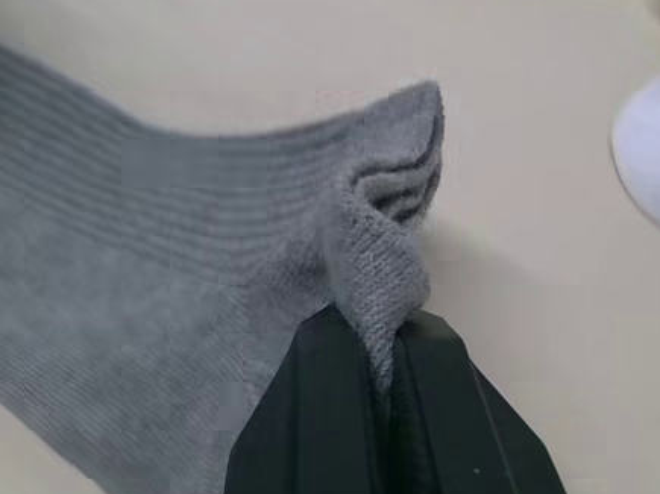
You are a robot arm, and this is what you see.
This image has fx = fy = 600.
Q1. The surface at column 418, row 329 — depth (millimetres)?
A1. Around 76 mm.

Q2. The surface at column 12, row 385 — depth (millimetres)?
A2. Around 118 mm.

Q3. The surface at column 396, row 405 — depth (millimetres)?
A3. Around 70 mm.

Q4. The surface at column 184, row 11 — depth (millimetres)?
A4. Around 199 mm.

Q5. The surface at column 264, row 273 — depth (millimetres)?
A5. Around 120 mm.

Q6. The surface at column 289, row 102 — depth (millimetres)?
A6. Around 172 mm.

